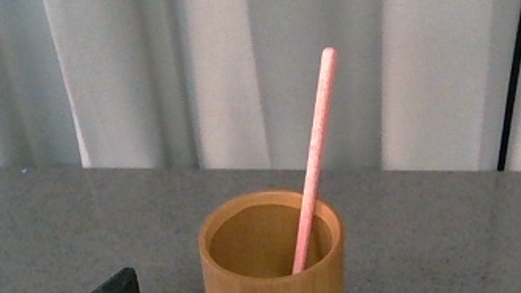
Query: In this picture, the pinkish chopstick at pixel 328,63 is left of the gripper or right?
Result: The pinkish chopstick at pixel 328,63? left.
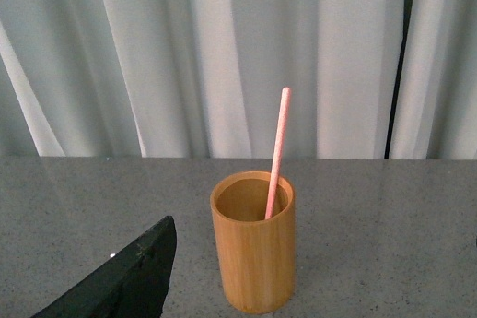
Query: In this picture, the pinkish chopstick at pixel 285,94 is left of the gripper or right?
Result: The pinkish chopstick at pixel 285,94? left.
